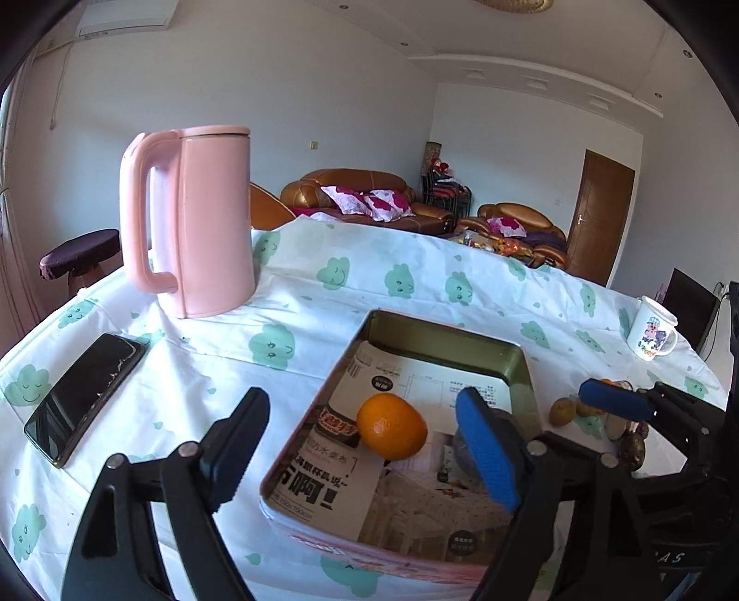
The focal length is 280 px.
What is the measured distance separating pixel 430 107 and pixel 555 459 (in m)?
5.166

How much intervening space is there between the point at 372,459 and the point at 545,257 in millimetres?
3549

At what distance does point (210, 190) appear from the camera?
24.1 cm

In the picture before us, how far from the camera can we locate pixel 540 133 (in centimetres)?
295.7

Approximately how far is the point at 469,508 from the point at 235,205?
13.86 inches

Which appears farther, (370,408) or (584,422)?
(584,422)

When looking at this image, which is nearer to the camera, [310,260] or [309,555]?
[309,555]

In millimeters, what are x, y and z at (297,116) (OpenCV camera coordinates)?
(-623, -1951, 2201)

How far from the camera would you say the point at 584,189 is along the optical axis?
290.4 cm

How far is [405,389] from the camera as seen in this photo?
0.236m

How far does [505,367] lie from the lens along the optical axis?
9.68 inches

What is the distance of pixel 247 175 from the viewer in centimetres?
28.3

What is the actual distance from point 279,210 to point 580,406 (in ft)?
4.127

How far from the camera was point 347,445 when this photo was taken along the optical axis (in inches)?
6.94

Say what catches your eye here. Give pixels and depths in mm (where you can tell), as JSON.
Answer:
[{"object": "white mug", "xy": [651, 333]}, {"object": "pink-sided metal tin", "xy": [443, 331], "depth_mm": 252}, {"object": "orange", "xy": [391, 432], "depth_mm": 147}, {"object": "pink kettle", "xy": [194, 222], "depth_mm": 245}, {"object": "black phone", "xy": [85, 397]}]

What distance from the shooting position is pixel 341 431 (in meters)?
0.185

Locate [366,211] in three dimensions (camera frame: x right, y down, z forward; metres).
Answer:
(0.049, -0.962, 2.456)

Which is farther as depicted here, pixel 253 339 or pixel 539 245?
pixel 539 245
